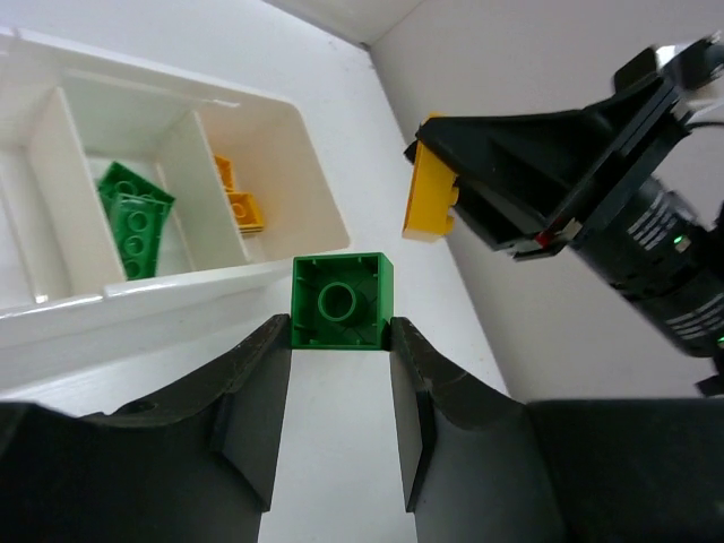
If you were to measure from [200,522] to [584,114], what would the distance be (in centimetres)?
23.7

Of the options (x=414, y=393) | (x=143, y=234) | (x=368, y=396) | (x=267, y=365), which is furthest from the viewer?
(x=368, y=396)

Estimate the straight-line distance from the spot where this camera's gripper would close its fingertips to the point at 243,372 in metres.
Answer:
0.060

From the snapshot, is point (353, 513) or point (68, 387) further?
point (353, 513)

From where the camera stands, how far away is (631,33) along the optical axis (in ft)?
1.885

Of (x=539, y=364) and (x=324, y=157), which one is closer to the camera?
(x=324, y=157)

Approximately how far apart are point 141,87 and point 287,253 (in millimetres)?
168

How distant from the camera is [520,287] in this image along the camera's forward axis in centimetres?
70.5

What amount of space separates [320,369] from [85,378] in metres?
0.196

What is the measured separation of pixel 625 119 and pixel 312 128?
39.4 cm

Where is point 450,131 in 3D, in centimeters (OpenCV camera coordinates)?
(4.5, -7.5, 22.8)

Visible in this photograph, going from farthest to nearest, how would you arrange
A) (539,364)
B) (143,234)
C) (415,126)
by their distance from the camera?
(415,126) → (539,364) → (143,234)

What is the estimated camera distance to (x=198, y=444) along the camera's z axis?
0.062 meters

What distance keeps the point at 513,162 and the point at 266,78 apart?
1.260ft

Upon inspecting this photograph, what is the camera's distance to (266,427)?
105mm

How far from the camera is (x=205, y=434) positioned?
2.56 inches

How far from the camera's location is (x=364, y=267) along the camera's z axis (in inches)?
6.18

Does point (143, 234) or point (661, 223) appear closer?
point (661, 223)

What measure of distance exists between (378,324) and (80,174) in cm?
20.2

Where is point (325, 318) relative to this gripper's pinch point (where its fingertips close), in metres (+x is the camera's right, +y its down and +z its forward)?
(-0.008, -0.002, 0.011)

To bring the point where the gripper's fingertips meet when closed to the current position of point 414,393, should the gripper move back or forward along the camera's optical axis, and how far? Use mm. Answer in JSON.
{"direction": "back", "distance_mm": 65}

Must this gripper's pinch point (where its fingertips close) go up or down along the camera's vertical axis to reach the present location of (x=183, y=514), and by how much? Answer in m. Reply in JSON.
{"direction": "down", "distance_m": 0.018}

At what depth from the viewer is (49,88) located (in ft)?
0.806

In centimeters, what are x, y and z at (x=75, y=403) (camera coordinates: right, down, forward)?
(-16.9, 7.3, 25.6)

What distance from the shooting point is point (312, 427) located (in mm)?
380

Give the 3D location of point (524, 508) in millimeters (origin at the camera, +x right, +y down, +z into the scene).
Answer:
(14, 21, 39)

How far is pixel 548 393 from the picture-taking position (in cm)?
70.4
